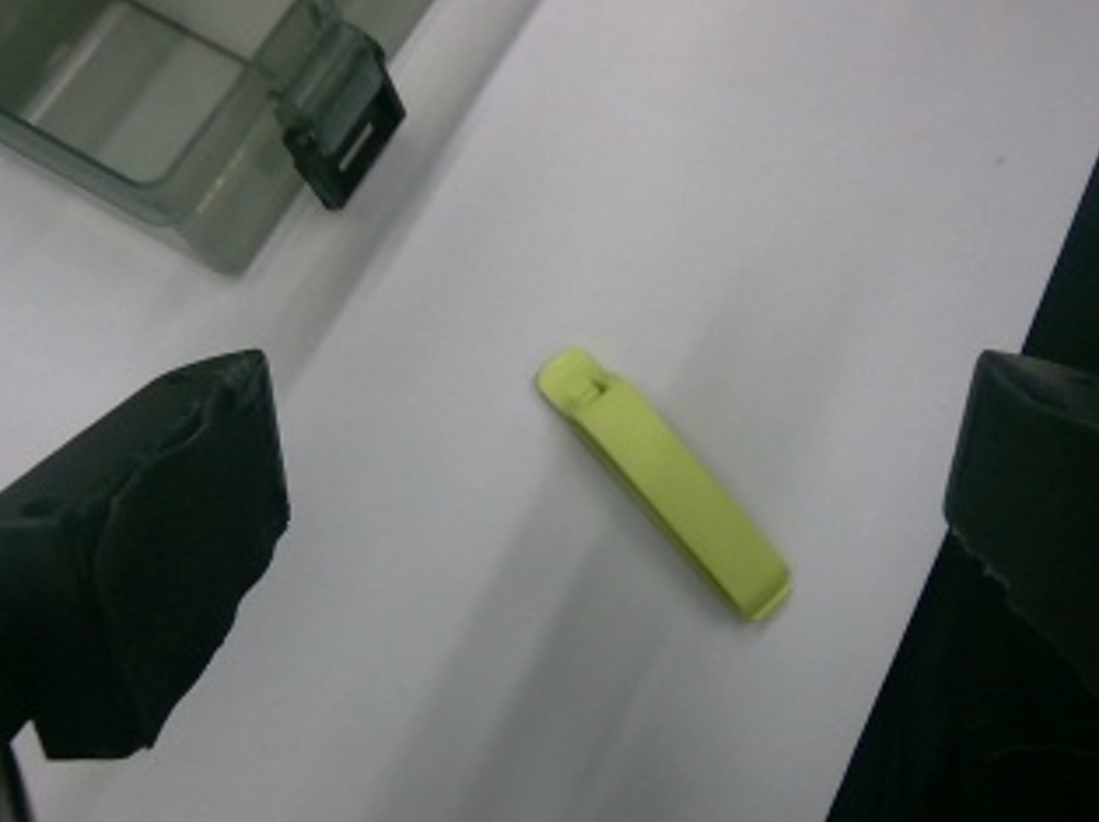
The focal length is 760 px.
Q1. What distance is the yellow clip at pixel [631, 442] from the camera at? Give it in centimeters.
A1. Approximately 15.1 cm.

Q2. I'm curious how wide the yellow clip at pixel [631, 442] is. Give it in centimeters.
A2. Around 1.4 cm across.

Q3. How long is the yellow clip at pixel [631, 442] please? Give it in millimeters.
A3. I'd guess 68 mm.

